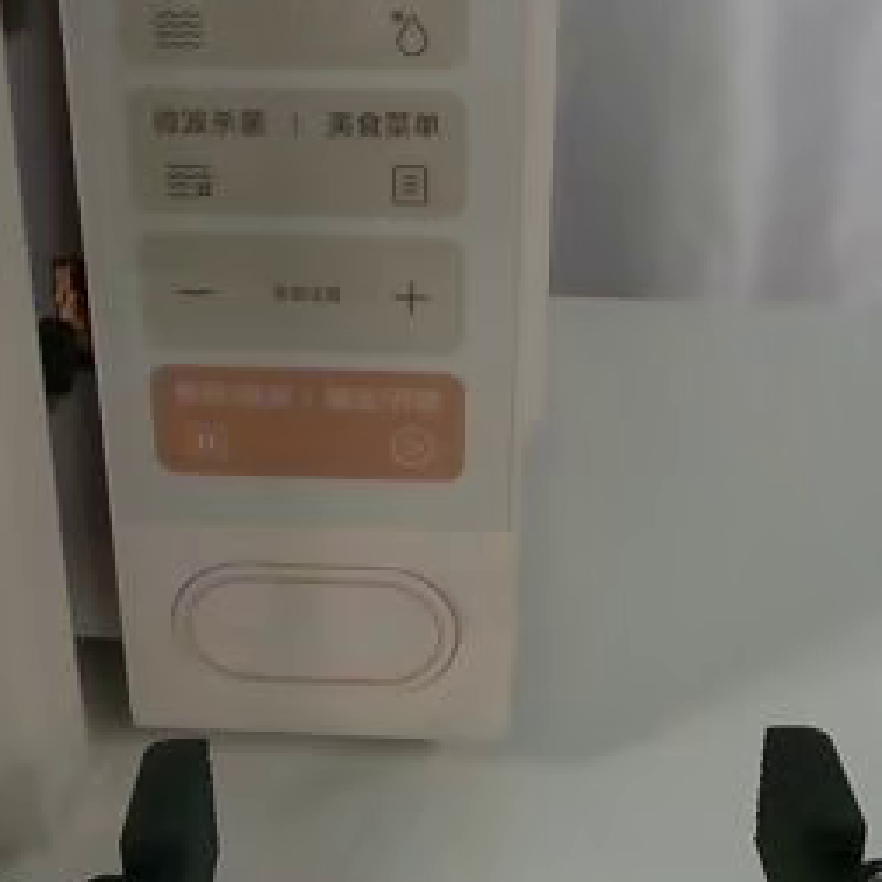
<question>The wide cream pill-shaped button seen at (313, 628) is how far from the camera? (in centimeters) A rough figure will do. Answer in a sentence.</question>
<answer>The range from the camera to the wide cream pill-shaped button seen at (313, 628) is 28 cm.</answer>
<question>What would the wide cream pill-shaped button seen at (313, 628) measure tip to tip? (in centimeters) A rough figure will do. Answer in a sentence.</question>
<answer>The longest measurement of the wide cream pill-shaped button seen at (313, 628) is around 6 cm.</answer>
